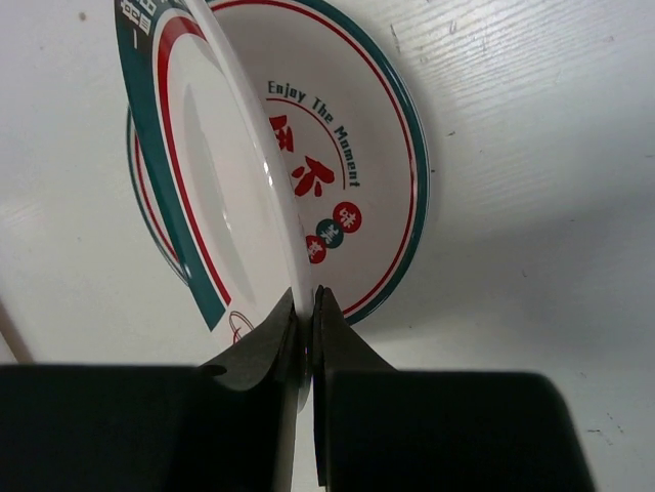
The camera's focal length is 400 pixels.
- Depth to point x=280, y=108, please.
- about 9.4 in
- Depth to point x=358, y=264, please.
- about 10.0 in
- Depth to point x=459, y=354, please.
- about 9.7 in
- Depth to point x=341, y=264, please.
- about 10.2 in
